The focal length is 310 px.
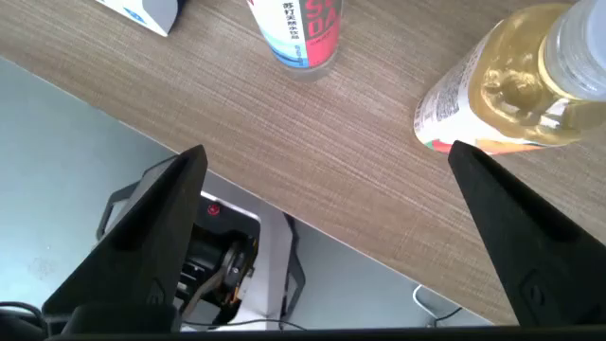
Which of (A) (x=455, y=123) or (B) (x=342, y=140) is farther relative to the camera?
(B) (x=342, y=140)

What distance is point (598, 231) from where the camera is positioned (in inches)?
10.69

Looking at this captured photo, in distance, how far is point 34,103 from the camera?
1.151 metres

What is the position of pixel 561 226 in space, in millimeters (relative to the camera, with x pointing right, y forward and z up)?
(65, 77, -15)

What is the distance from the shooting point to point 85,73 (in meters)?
0.301

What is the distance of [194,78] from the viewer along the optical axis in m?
0.294

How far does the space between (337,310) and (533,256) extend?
109.8cm

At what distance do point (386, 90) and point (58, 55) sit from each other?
0.322m

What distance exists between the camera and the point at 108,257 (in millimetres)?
71

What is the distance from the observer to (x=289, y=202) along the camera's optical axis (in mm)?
291

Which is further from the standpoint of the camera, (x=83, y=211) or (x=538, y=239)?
(x=83, y=211)

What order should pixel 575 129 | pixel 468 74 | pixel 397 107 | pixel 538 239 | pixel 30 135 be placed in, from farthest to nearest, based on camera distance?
pixel 30 135
pixel 397 107
pixel 468 74
pixel 575 129
pixel 538 239

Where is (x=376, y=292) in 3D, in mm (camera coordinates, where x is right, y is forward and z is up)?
(256, 1056, -425)

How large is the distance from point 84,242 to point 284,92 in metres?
1.222

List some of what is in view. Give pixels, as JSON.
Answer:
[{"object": "clear bottle", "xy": [298, 28]}]

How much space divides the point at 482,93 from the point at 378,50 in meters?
0.153

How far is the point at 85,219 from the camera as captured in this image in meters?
1.150

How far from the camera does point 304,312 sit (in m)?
1.081
